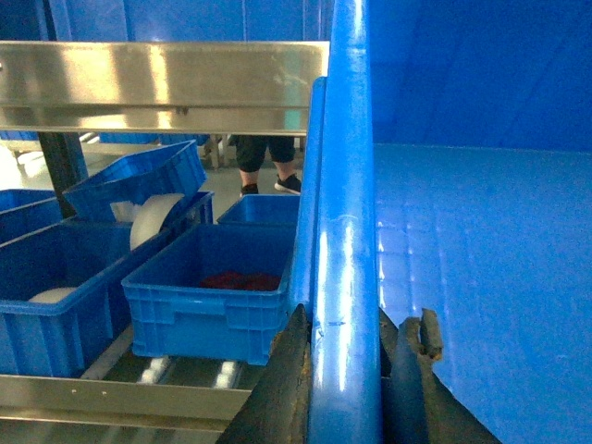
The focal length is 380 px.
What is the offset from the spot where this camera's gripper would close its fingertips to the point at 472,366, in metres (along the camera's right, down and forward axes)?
(0.094, 0.061, 0.129)

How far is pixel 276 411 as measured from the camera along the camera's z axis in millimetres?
66

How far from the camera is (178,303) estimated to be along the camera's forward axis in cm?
70.2

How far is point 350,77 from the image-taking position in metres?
0.135

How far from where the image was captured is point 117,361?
0.762 m

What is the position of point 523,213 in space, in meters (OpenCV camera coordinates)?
(0.169, -0.013, 0.289)

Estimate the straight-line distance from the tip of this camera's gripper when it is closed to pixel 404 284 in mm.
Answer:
165

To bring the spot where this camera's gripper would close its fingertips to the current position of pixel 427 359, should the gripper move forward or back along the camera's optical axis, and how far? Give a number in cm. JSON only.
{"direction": "back", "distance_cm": 2.4}

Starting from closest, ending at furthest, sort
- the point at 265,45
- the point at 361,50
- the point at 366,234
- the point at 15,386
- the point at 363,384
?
the point at 363,384 < the point at 366,234 < the point at 361,50 < the point at 265,45 < the point at 15,386

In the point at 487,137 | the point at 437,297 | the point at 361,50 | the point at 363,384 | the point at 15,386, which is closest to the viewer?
the point at 363,384

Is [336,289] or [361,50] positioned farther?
[361,50]

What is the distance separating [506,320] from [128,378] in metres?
0.712

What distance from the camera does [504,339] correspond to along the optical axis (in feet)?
0.784

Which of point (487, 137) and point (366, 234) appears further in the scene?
point (487, 137)

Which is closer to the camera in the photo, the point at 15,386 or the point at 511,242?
the point at 511,242

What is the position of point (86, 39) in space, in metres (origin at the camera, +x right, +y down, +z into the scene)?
(-0.284, -0.250, 0.488)

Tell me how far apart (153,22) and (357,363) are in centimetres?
51.5

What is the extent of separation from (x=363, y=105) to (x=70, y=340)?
0.749 meters

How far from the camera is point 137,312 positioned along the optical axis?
72.3 centimetres

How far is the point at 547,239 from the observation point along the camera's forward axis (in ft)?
0.919

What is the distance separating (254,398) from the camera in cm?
6.9

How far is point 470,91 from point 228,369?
65.6 cm

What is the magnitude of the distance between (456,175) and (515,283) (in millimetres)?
95

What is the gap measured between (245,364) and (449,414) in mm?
741

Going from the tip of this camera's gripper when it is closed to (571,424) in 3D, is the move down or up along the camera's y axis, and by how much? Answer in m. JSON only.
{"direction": "down", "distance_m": 0.088}

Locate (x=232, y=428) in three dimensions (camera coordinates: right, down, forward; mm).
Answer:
(-12, 34, 64)

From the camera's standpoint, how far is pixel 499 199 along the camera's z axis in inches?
11.60
